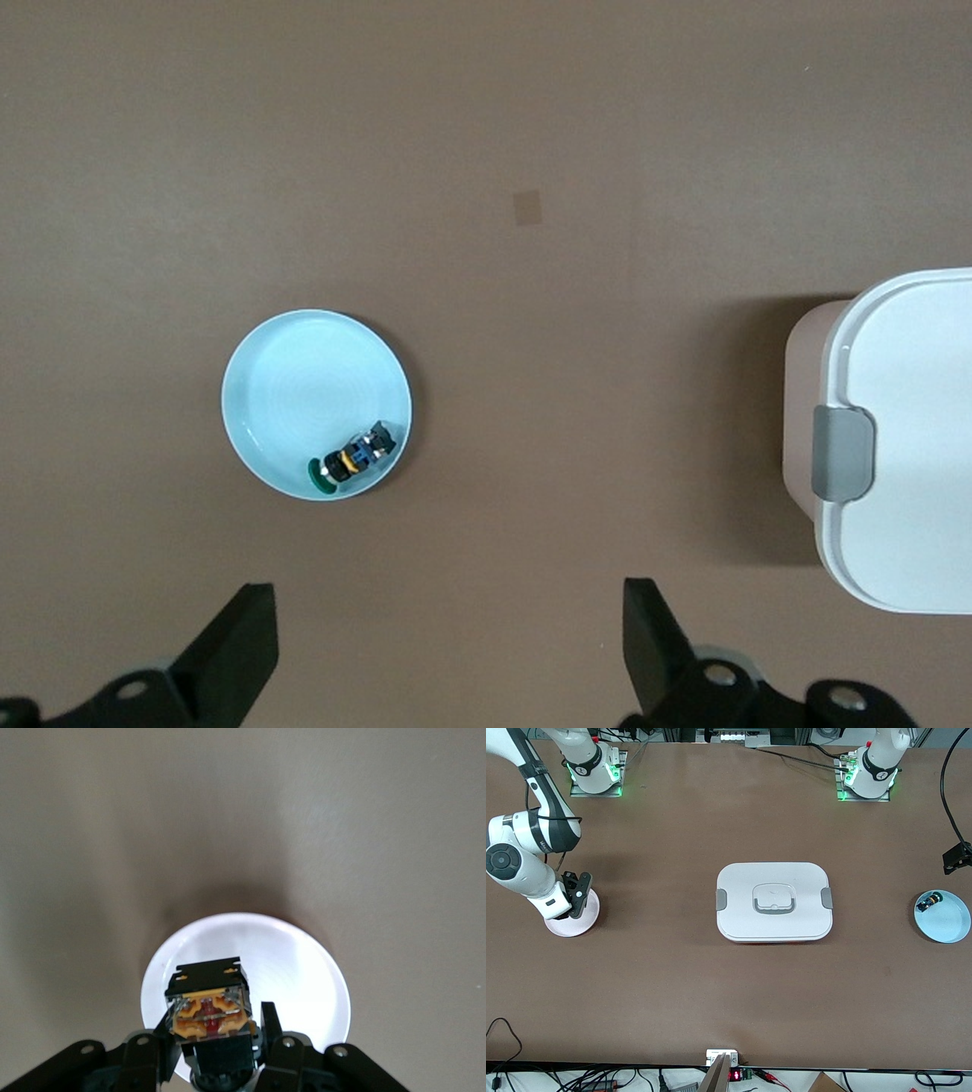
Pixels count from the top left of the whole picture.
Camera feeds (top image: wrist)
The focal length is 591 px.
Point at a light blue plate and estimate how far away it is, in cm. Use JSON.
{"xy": [288, 392], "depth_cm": 57.0}
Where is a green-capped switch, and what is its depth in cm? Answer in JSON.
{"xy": [353, 455], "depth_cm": 53.9}
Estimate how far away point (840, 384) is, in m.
0.387
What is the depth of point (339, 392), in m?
0.567
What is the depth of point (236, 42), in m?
0.534
